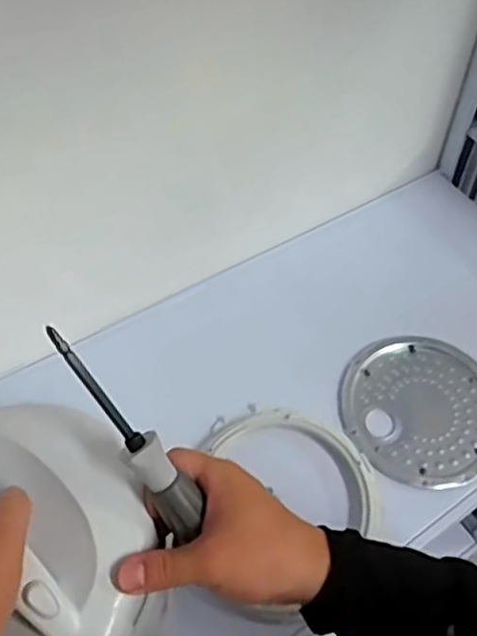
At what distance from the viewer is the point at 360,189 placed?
3.182 feet

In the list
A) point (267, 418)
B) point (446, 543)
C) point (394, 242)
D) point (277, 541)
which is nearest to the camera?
point (277, 541)

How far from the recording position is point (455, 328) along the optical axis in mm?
989

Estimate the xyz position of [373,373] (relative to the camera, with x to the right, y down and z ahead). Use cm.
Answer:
(16.6, 6.7, 77.8)

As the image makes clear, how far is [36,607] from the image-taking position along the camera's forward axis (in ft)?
1.315

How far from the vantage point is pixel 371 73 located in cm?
82.7

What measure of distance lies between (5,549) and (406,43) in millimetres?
734

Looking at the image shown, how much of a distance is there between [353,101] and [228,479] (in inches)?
23.98

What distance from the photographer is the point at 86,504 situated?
1.458 feet

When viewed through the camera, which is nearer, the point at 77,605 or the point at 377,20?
the point at 77,605

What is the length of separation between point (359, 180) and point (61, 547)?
698mm

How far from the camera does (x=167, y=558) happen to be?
421 mm

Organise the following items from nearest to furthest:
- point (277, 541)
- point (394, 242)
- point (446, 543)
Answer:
point (277, 541) < point (394, 242) < point (446, 543)

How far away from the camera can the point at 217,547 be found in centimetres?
41.0

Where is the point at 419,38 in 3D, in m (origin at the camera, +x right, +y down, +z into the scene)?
(0.240, -0.370, 0.791)

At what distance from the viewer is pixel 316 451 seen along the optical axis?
70.3 centimetres

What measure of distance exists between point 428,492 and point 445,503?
0.065 ft

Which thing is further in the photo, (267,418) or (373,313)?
(373,313)

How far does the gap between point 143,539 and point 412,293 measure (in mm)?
685

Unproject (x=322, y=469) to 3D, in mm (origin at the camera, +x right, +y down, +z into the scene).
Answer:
(92, 161, 699)

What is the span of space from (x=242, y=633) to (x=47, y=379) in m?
0.381

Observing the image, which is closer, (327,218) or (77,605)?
(77,605)

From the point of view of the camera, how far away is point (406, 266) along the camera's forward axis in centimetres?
99.3
